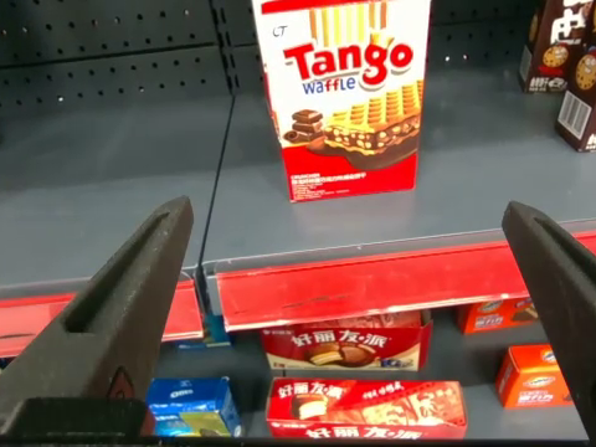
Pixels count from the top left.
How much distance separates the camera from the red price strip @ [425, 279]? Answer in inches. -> 10.4
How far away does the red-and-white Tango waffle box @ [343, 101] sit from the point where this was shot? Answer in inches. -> 10.5
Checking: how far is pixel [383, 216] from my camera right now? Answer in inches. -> 11.4
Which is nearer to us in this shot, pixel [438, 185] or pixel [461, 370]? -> pixel [438, 185]
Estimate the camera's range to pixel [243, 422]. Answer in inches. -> 23.1
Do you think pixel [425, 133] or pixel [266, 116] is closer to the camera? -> pixel [425, 133]
